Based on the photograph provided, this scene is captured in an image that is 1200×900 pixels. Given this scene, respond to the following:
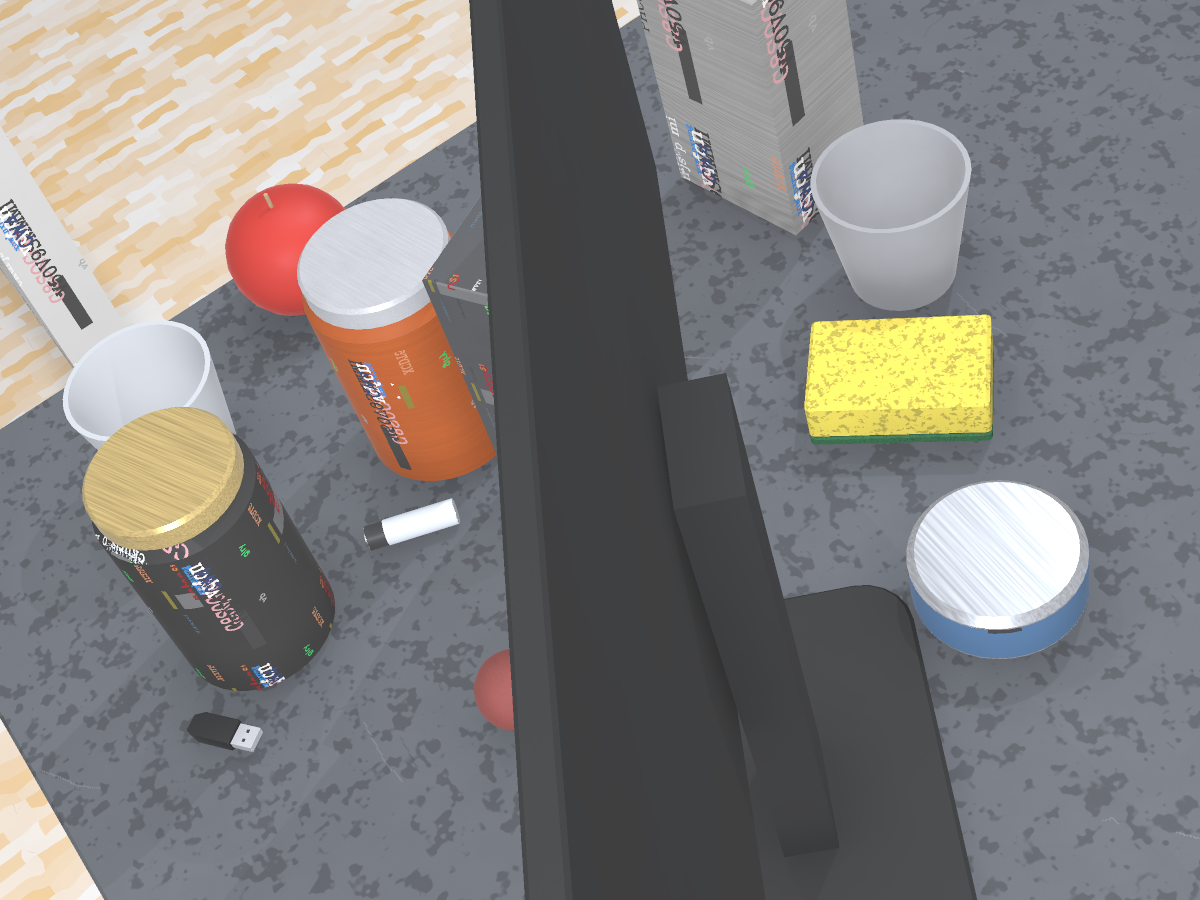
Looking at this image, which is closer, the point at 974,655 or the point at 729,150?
the point at 974,655

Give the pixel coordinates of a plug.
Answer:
[224, 732]

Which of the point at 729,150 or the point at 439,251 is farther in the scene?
the point at 729,150

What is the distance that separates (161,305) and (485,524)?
1.447 meters

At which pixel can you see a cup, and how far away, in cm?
(895, 194), 104.5 cm

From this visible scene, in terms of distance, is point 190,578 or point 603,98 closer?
point 603,98

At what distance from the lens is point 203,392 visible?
3.276 ft

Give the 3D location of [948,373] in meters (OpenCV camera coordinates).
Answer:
(0.178, -0.039, 0.957)

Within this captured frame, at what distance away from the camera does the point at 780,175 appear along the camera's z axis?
1.047 m

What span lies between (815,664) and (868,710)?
0.119 feet

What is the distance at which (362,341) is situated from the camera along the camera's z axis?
0.932 m

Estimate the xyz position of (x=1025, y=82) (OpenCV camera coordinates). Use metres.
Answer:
(0.255, -0.220, 1.118)

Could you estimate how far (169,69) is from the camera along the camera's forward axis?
2.641m

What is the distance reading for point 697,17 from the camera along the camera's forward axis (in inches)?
39.19

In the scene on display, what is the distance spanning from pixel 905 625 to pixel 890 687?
0.114ft

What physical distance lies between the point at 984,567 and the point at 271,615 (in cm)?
34.8

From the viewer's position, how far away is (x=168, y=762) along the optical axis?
95.4 centimetres

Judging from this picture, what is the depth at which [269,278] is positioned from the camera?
1081 mm

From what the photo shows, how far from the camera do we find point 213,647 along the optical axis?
93.0cm
